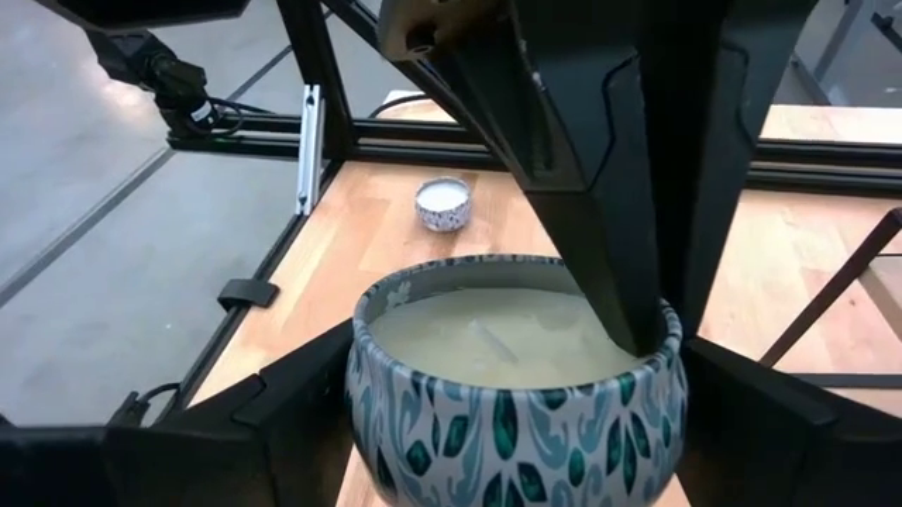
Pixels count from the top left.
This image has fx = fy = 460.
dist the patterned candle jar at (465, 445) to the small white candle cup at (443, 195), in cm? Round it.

44 centimetres

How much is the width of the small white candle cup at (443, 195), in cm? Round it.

6 centimetres

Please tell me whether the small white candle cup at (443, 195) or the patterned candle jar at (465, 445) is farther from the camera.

the small white candle cup

